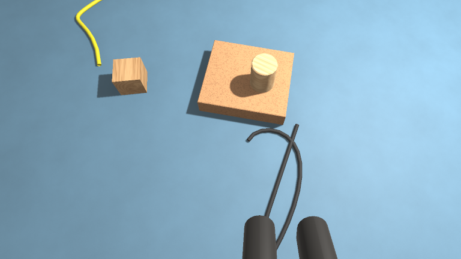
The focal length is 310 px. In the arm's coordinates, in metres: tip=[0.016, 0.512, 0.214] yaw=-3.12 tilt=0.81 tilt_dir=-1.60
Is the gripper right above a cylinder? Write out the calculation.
Cylinder: at (263, 72)
Where the gripper would land if lowered vertically: (252, 252)
Offset right in the picture ≈ 0.006 m
Offset up in the picture ≈ 0.199 m
Picture right, in the arm's axes = (cos(yaw), sin(yaw)) = (cos(-3.12), sin(-3.12)) = (-1.000, -0.022)
Picture up, in the arm's axes = (-sin(yaw), cos(yaw)) = (0.022, -1.000)
Move = offset right · picture right + offset up · picture up = 0.006 · (-1.000, -0.022) + 0.199 · (0.022, -1.000) = (-0.002, -0.199) m
New position = tip + move = (0.016, 0.512) + (-0.002, -0.199) = (0.014, 0.313) m
Distance to move = √((-0.002)² + (-0.199)²) = 0.199 m
Lined up (within 0.02 m)? 0.199 ≥ 0.02, so no
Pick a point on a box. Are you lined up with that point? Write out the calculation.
Box: at (236, 88)
Where the gripper would land if lowered vertically: (252, 252)
Offset right in the picture ≈ -0.026 m
Offset up in the picture ≈ 0.202 m
Picture right, in the arm's axes = (cos(yaw), sin(yaw)) = (cos(-3.12), sin(-3.12)) = (-1.000, -0.022)
Picture up, in the arm's axes = (-sin(yaw), cos(yaw)) = (0.022, -1.000)
Move = offset right · picture right + offset up · picture up = -0.026 · (-1.000, -0.022) + 0.202 · (0.022, -1.000) = (0.030, -0.201) m
New position = tip + move = (0.016, 0.512) + (0.030, -0.201) = (0.046, 0.311) m
Distance to move = √(0.030² + (-0.201)²) = 0.203 m
Lined up (within 0.02 m)? 0.203 ≥ 0.02, so no
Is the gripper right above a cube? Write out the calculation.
Cube: at (129, 76)
Where the gripper would land if lowered vertically: (252, 252)
Offset right in the picture ≈ -0.167 m
Offset up in the picture ≈ 0.209 m
Picture right, in the arm's axes = (cos(yaw), sin(yaw)) = (cos(-3.12), sin(-3.12)) = (-1.000, -0.022)
Picture up, in the arm's axes = (-sin(yaw), cos(yaw)) = (0.022, -1.000)
Move = offset right · picture right + offset up · picture up = -0.167 · (-1.000, -0.022) + 0.209 · (0.022, -1.000) = (0.172, -0.205) m
New position = tip + move = (0.016, 0.512) + (0.172, -0.205) = (0.188, 0.307) m
Distance to move = √(0.172² + (-0.205)²) = 0.268 m
Lined up (within 0.02 m)? 0.268 ≥ 0.02, so no
